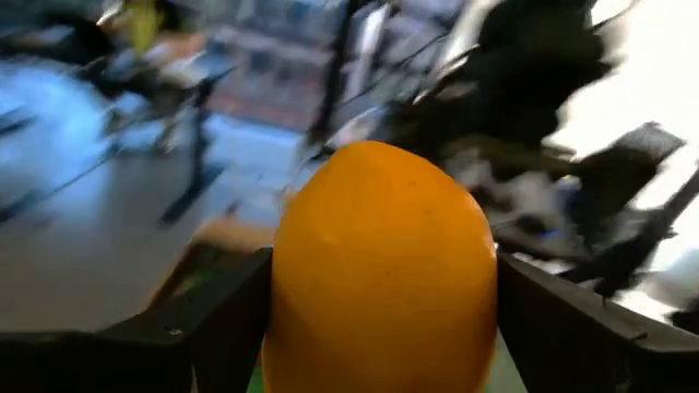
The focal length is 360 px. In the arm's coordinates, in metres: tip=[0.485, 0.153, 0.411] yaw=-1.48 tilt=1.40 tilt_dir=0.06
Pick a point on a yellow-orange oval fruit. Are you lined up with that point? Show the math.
Yellow-orange oval fruit: pixel (384, 280)
Going straight down, the gripper lands at: (385, 261)
Gap right in the image ≈ -0.006 m
Gap up in the image ≈ -0.024 m
Image right, in the arm's axes = (cos(yaw), sin(yaw)) = (cos(-1.48), sin(-1.48)) = (0.091, -0.996)
Image up, in the arm's axes = (-sin(yaw), cos(yaw)) = (0.996, 0.091)
Move = gap right × image right + gap up × image up = -0.006 × (0.091, -0.996) + (-0.024) × (0.996, 0.091) = (-0.024, 0.004) m
New position = tip + move = (0.485, 0.153) + (-0.024, 0.004) = (0.461, 0.157) m
Length of the move = √((-0.024)² + 0.004²) = 0.024 m
Lined up (within 0.02 m)? 0.024 ≥ 0.02, so no
